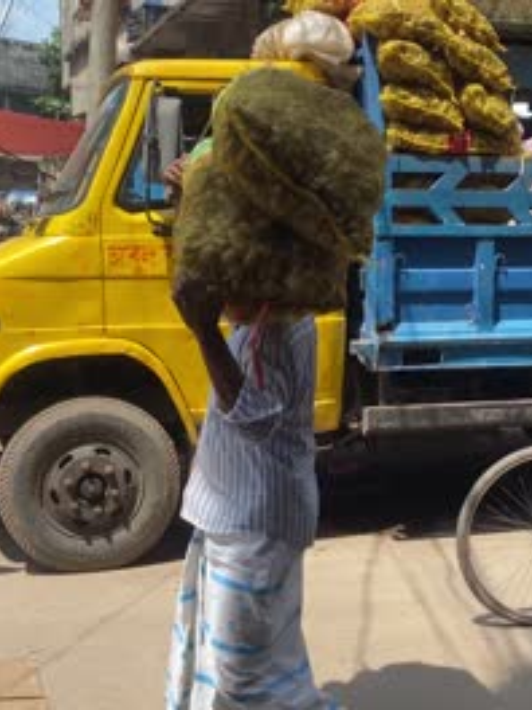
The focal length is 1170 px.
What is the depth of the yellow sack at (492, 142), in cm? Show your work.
Endpoints: (469, 143), (521, 144)
Actual span ≈ 23.5 cm
Span in the image = √((521 − 469)² + (144 − 143)²) = 52 px
Depth = focal length × actual span / span in the image = 1170 × 23.5 / 52 = 528.8 cm
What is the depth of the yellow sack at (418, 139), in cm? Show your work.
Endpoints: (384, 135), (451, 145)
Actual span ≈ 29.6 cm
Span in the image = √((451 − 384)² + (145 − 135)²) = 68 px
Depth = focal length × actual span / span in the image = 1170 × 29.6 / 68 = 509.3 cm
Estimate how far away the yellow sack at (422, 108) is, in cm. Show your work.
Endpoints: (380, 101), (463, 118)
Actual span ≈ 36.9 cm
Span in the image = √((463 − 380)² + (118 − 101)²) = 85 px
Depth = focal length × actual span / span in the image = 1170 × 36.9 / 85 = 507.9 cm
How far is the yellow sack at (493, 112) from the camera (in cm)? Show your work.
Endpoints: (458, 96), (520, 131)
Actual span ≈ 31.9 cm
Span in the image = √((520 − 458)² + (131 − 96)²) = 71 px
Depth = focal length × actual span / span in the image = 1170 × 31.9 / 71 = 525.7 cm
